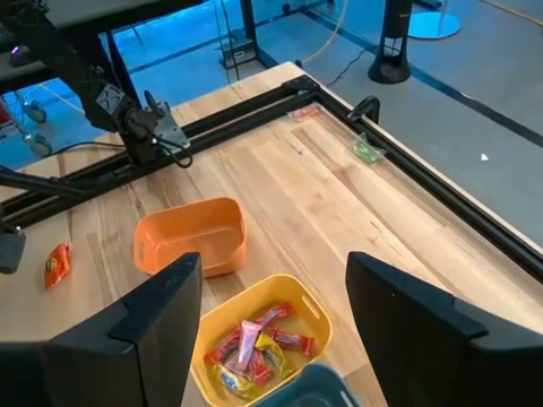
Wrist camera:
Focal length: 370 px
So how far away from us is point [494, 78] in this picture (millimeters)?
2371 millimeters

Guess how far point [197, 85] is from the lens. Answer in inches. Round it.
101 inches

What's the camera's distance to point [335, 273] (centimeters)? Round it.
51 centimeters

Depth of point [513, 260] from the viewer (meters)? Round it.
0.50 meters

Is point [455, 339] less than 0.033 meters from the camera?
No

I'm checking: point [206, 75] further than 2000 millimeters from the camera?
Yes

